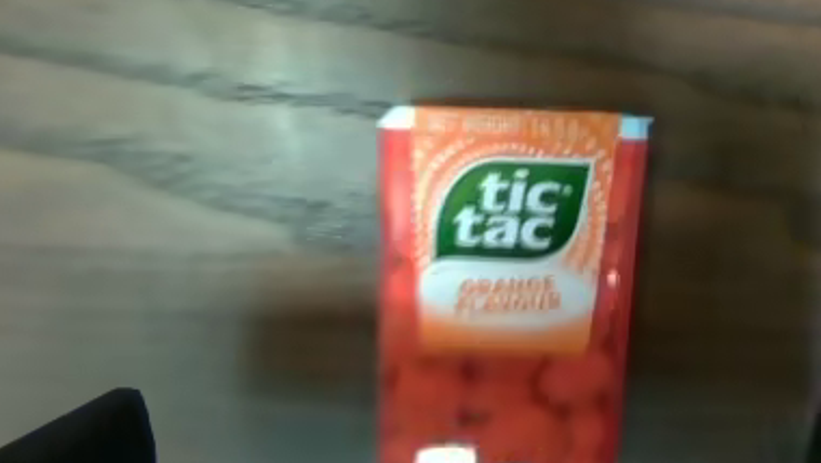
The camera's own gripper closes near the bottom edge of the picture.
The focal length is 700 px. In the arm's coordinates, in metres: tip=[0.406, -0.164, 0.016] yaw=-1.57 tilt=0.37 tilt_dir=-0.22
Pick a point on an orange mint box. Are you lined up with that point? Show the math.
Orange mint box: at (510, 182)
Going straight down, the gripper lands at: (464, 398)
Offset right in the image ≈ 0.007 m
Offset up in the image ≈ 0.035 m
Image right, in the arm's axes = (cos(yaw), sin(yaw)) = (cos(-1.57), sin(-1.57)) = (0.001, -1.000)
Image up, in the arm's axes = (-sin(yaw), cos(yaw)) = (1.000, 0.001)
Move = offset right × image right + offset up × image up = 0.007 × (0.001, -1.000) + 0.035 × (1.000, 0.001) = (0.035, -0.007) m
Goal = tip + move = (0.406, -0.164) + (0.035, -0.007) = (0.441, -0.171) m
Length of the move = √(0.035² + (-0.007)²) = 0.036 m
Lined up (within 0.02 m)? 0.036 ≥ 0.02, so no
